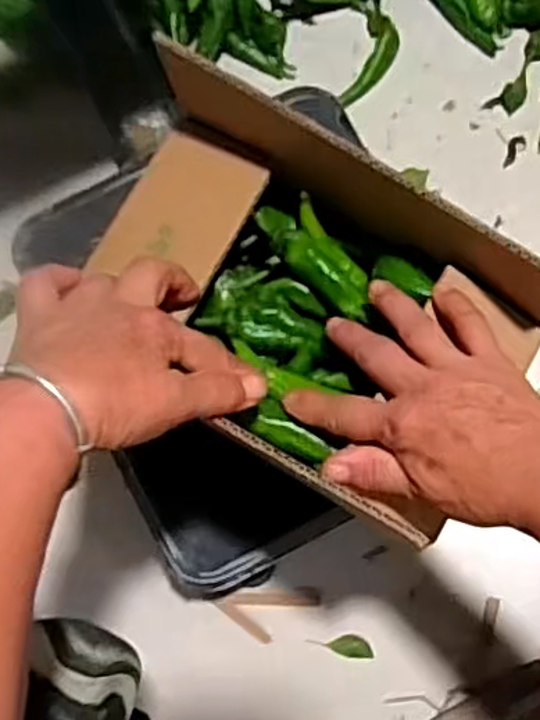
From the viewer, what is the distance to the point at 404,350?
17.85 inches

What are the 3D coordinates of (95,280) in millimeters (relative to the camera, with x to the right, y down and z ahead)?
(-85, -37, 461)

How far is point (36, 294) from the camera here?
450mm

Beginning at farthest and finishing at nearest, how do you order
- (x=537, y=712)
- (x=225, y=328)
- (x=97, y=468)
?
1. (x=97, y=468)
2. (x=537, y=712)
3. (x=225, y=328)

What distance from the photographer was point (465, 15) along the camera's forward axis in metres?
0.83

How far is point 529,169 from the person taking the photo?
799mm

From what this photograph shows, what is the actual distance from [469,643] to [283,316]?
0.36 meters

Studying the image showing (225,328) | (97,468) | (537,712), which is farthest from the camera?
(97,468)

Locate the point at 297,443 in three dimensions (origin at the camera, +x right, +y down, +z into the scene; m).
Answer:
(0.017, 0.049, 0.482)

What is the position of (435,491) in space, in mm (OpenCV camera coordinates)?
(82, 66, 406)

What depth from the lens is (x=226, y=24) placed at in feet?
2.76

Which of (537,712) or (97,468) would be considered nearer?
(537,712)

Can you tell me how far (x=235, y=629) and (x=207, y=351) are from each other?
377 millimetres

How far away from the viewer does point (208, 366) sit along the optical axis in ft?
1.43

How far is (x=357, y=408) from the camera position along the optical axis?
44.7 centimetres

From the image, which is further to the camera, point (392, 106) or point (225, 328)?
point (392, 106)

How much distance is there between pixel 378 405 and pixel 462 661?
36.1 centimetres

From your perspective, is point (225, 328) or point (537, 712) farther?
point (537, 712)

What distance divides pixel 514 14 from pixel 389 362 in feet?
1.67

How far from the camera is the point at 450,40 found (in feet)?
2.74

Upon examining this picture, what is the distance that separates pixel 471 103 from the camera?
32.37 inches

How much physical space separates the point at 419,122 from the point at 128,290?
47.4 centimetres

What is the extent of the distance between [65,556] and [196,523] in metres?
0.15
